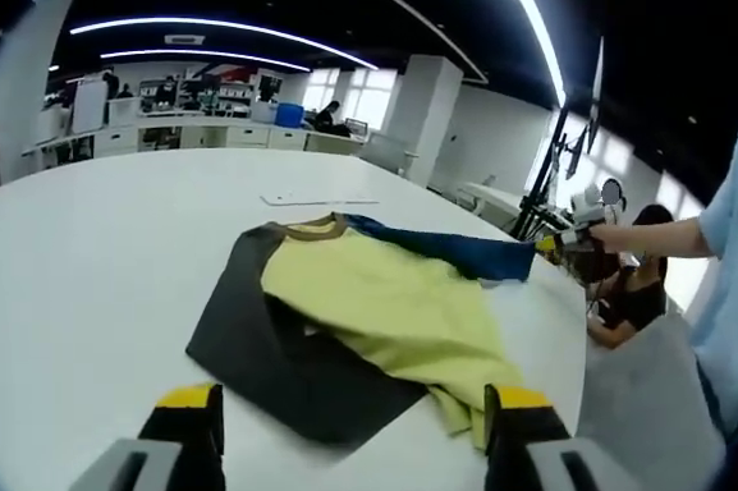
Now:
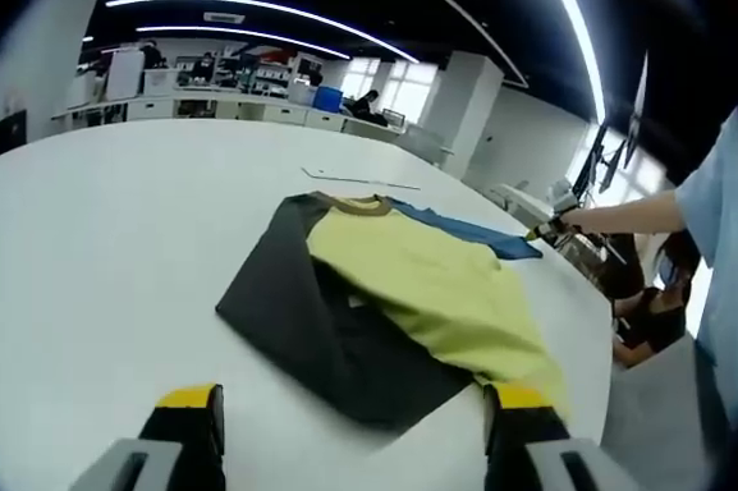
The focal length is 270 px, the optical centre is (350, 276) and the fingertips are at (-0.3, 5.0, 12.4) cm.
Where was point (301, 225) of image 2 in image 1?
[255, 262]
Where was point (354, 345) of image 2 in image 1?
[307, 370]
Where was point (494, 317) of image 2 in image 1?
[449, 330]
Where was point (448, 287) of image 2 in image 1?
[402, 304]
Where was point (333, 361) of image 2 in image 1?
[286, 386]
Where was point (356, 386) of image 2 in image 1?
[308, 408]
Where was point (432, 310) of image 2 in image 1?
[382, 330]
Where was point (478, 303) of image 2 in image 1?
[434, 317]
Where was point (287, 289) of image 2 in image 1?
[243, 326]
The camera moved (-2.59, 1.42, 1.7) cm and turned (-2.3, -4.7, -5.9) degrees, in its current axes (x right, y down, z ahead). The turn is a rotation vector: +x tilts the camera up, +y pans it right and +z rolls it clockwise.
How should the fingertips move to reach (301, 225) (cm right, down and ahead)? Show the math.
Match in image 1: (255, 262)
Lens distortion: too large to triangulate
Depth by eye: about 28.0 cm
Right of the camera: about -5.3 cm
Down from the camera: about -5.4 cm
From the fingertips = (right, down, depth) - fingertips = (-5.3, -5.4, 28.0) - (-0.3, 5.0, 12.4) = (-5.0, -10.4, 15.6) cm
Between the fingers? no
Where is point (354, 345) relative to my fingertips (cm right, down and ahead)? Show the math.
Match in image 1: (307, 370)
Lens distortion: too large to triangulate
Depth by eye: about 18.5 cm
Right of the camera = (x - centre x) * depth / focal length = (354 - 350) * 18.5 / 270 = 0.3 cm
Down from the camera = (y - centre y) * depth / focal length = (345 - 276) * 18.5 / 270 = 4.7 cm
From the fingertips = (right, down, depth) - fingertips = (0.3, 4.7, 18.5) - (-0.3, 5.0, 12.4) = (0.6, -0.3, 6.1) cm
Between the fingers? no
